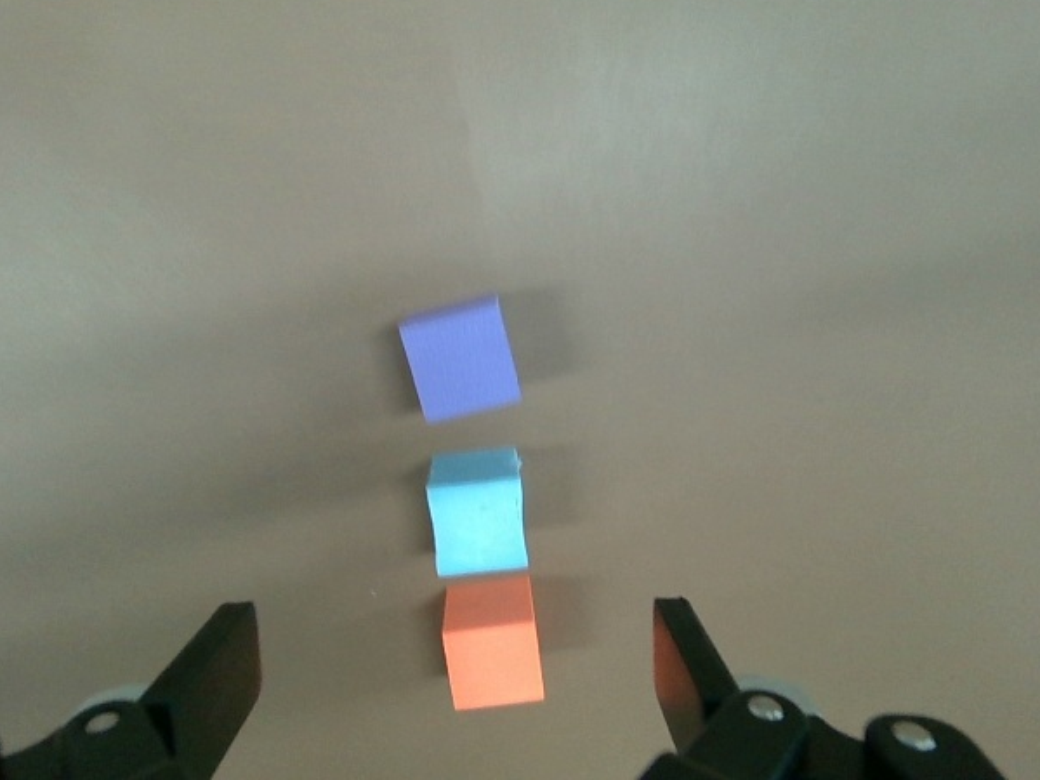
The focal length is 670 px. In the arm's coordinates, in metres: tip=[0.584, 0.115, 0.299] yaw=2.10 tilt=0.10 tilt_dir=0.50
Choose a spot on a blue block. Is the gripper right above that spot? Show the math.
Blue block: at (474, 492)
Where the gripper would land: (479, 375)
Gap right in the picture ~ -0.005 m
Gap up in the picture ~ -0.077 m
Picture right, in the arm's axes = (cos(yaw), sin(yaw)) = (cos(2.10), sin(2.10)) = (-0.505, 0.863)
Picture up, in the arm's axes = (-sin(yaw), cos(yaw)) = (-0.863, -0.505)
Move = gap right * picture right + gap up * picture up = -0.005 * (-0.505, 0.863) + (-0.077) * (-0.863, -0.505) = (0.069, 0.035) m
Target = tip + move = (0.584, 0.115) + (0.069, 0.035) = (0.653, 0.150) m
Distance to move = sqrt(0.069**2 + 0.035**2) = 0.077 m
Lined up (within 0.02 m)? 0.077 >= 0.02, so no
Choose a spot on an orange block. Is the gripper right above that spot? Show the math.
Orange block: at (490, 640)
Where the gripper would land: (479, 375)
Gap right in the picture ~ 0.003 m
Gap up in the picture ~ -0.183 m
Picture right, in the arm's axes = (cos(yaw), sin(yaw)) = (cos(2.10), sin(2.10)) = (-0.505, 0.863)
Picture up, in the arm's axes = (-sin(yaw), cos(yaw)) = (-0.863, -0.505)
Move = gap right * picture right + gap up * picture up = 0.003 * (-0.505, 0.863) + (-0.183) * (-0.863, -0.505) = (0.156, 0.095) m
Target = tip + move = (0.584, 0.115) + (0.156, 0.095) = (0.740, 0.210) m
Distance to move = sqrt(0.156**2 + 0.095**2) = 0.183 m
Lined up (within 0.02 m)? 0.183 >= 0.02, so no
